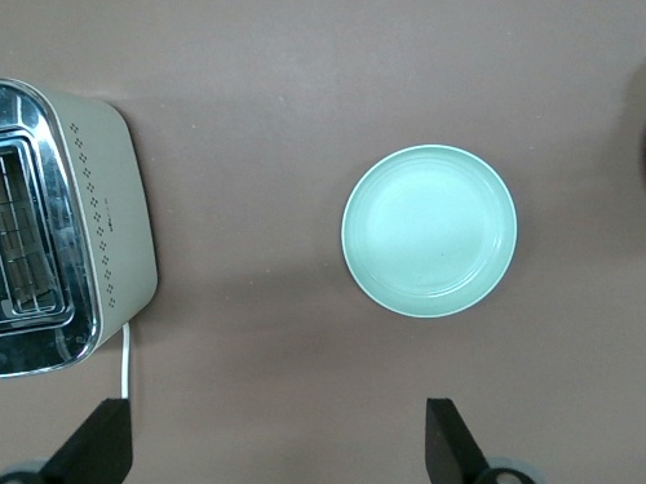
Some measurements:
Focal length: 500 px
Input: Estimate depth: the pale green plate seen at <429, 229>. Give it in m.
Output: 0.585 m.
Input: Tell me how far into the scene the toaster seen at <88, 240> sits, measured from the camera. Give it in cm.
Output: 42.1 cm.
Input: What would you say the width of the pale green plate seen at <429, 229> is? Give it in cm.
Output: 20.0 cm.
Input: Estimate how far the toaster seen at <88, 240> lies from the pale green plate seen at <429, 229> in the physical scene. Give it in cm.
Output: 36.5 cm.
